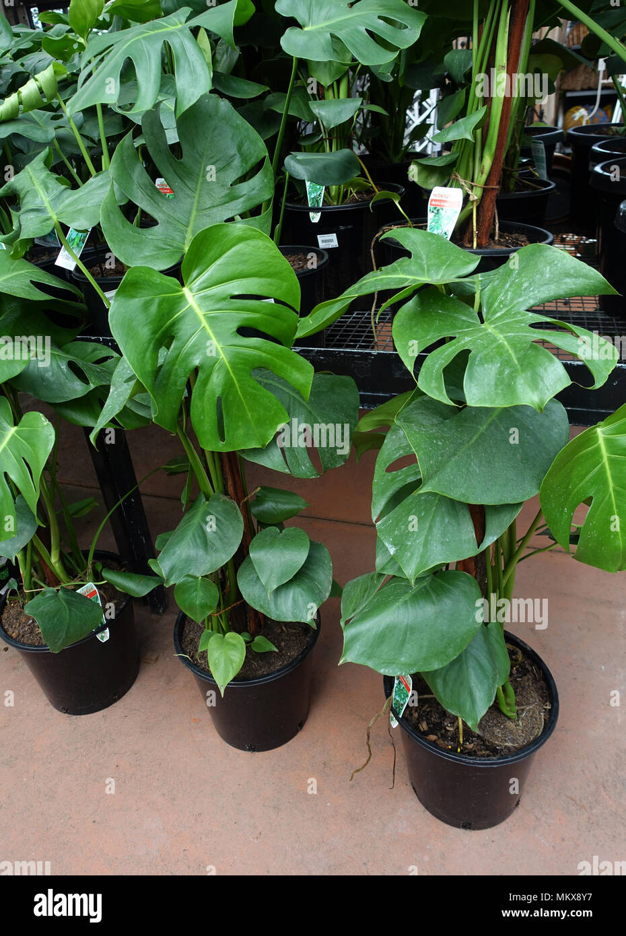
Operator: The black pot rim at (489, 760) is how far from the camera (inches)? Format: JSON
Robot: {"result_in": 47.6}
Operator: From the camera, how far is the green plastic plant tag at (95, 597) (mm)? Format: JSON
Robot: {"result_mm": 1497}
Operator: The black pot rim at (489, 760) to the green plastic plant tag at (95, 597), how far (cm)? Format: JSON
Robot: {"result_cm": 72.9}
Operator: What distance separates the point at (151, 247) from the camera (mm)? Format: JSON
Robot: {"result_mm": 1094}
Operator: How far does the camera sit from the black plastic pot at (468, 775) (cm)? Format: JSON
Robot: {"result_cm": 126.4}
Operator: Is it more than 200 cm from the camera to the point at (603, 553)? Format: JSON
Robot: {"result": false}
